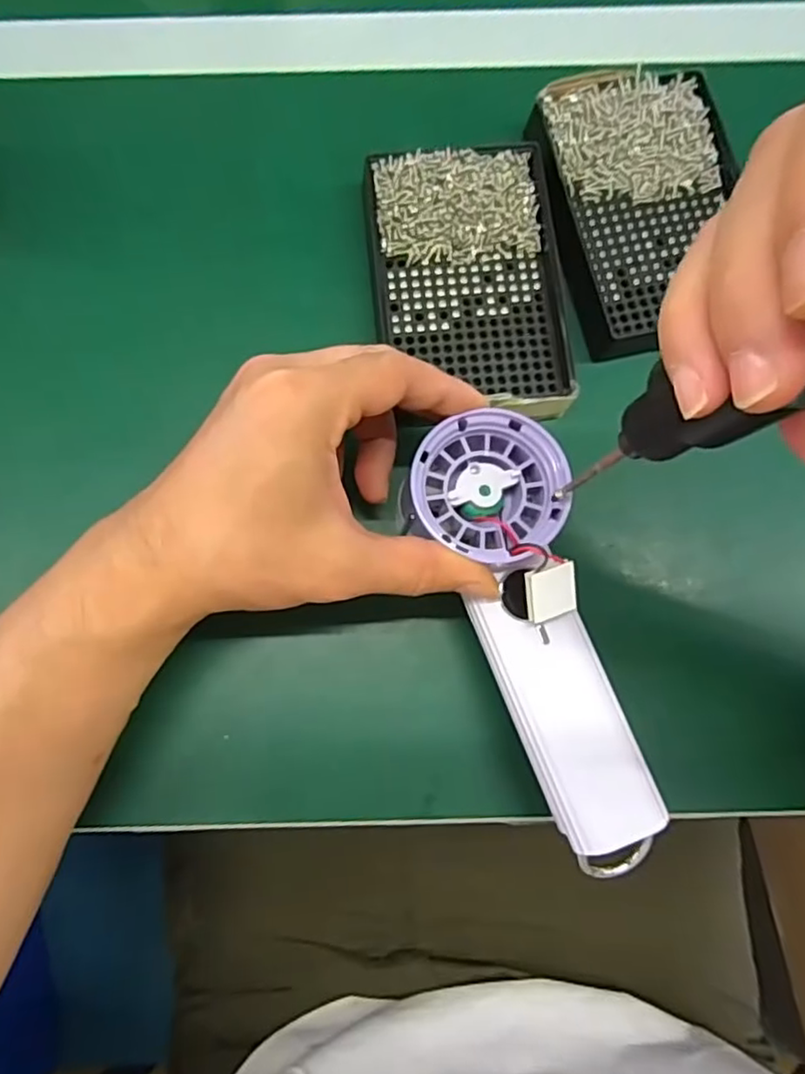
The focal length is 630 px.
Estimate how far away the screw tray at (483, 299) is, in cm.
31.2
